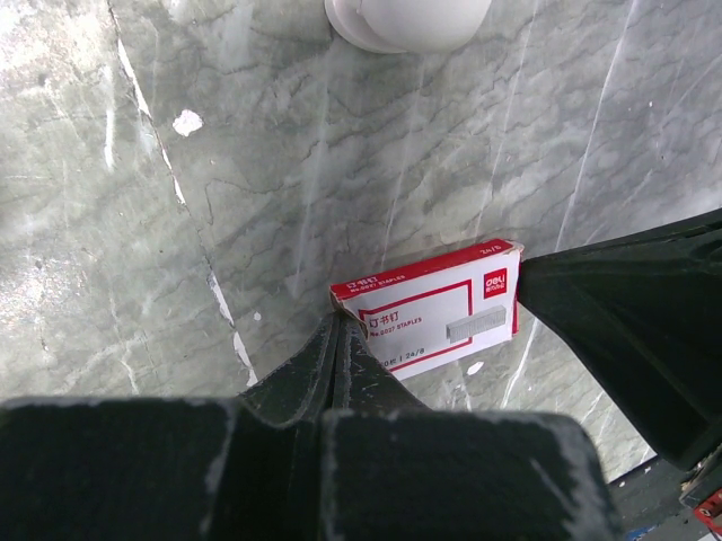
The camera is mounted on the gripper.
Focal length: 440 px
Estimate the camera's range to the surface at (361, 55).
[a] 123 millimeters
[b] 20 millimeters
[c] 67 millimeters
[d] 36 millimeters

a

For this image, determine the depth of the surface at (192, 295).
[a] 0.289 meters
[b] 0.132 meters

b

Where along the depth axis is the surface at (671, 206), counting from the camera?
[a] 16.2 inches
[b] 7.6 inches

b

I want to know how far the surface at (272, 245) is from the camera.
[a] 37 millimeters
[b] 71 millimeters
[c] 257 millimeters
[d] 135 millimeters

d

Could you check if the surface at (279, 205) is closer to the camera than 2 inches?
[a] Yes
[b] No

b

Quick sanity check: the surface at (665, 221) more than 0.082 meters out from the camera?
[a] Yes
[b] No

a

